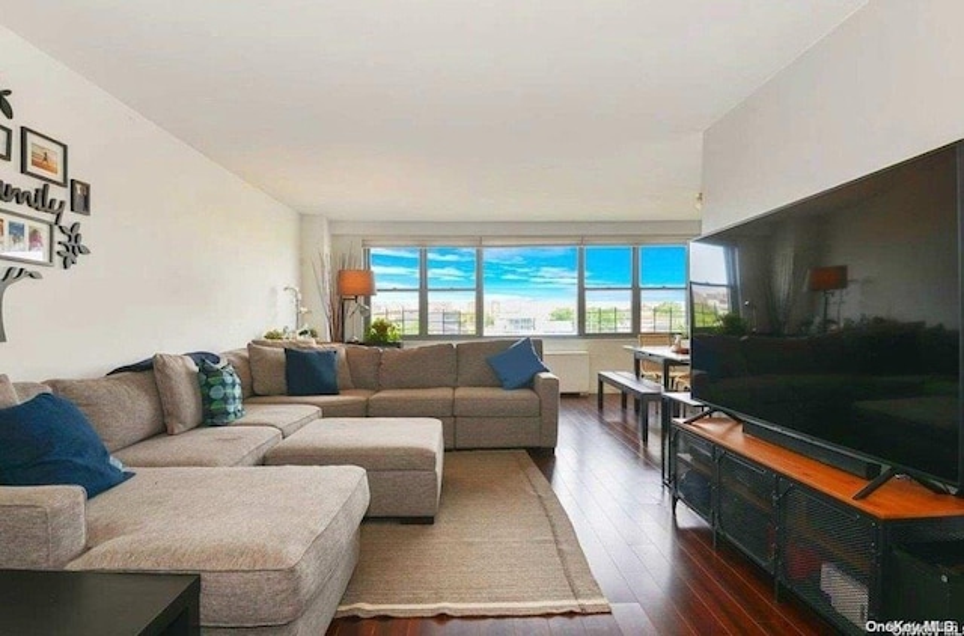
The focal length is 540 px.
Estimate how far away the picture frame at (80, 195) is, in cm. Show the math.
Opposite edges: (80, 180), (80, 215)
Physical size ≈ 18.4 cm
Apparent size = 215 - 180 = 35 px
Distance = focal length × physical size / apparent size = 540 × 18.4 / 35 = 283.9 cm
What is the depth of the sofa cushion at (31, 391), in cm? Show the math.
Opposite edges: (18, 399), (50, 387)
Physical size ≈ 14.7 cm
Apparent size = √((50 - 18)² + (399 - 387)²) = 34 px
Distance = focal length × physical size / apparent size = 540 × 14.7 / 34 = 233.5 cm
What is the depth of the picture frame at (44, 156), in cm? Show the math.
Opposite edges: (21, 127), (66, 185)
Physical size ≈ 36.2 cm
Apparent size = √((66 - 21)² + (185 - 127)²) = 73 px
Distance = focal length × physical size / apparent size = 540 × 36.2 / 73 = 267.8 cm
